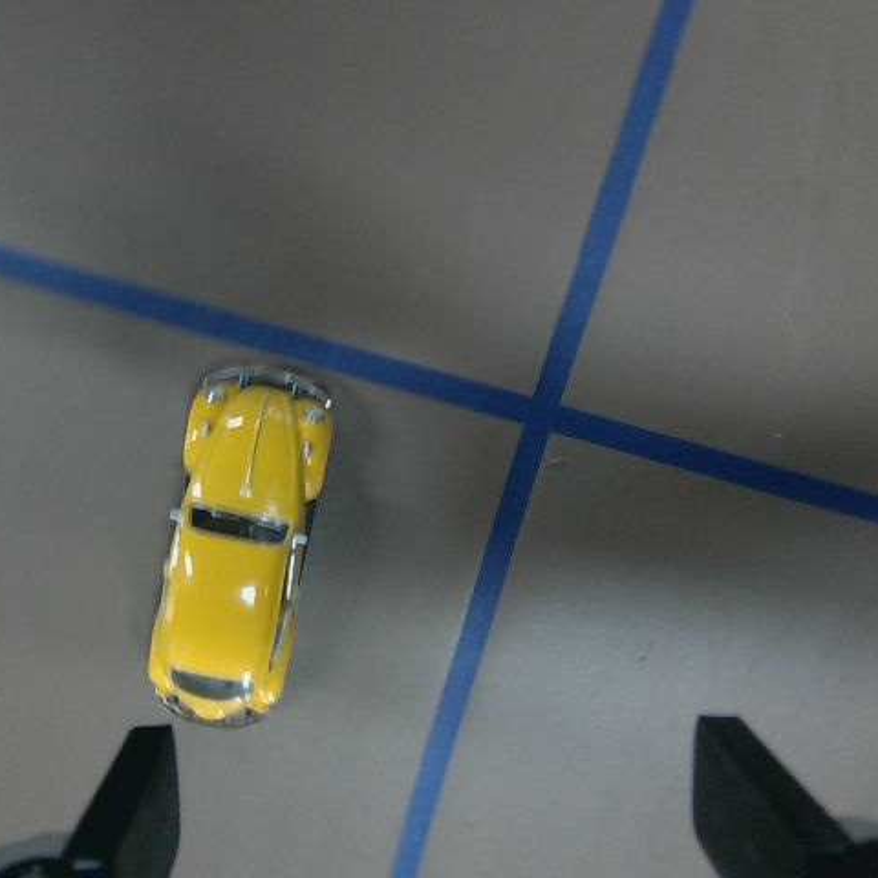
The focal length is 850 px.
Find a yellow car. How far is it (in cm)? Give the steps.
Location: (256, 447)
Edges: (205, 722), (271, 369)
Span in pixels = sqrt((271 - 205)^2 + (722 - 369)^2) = 359 px
Physical span: about 12.0 cm
Depth = focal length * physical span / span in pixels = 850 * 12.0 / 359 = 28.4 cm
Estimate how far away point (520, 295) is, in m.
0.290
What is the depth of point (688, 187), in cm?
28.6
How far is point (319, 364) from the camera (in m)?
0.292
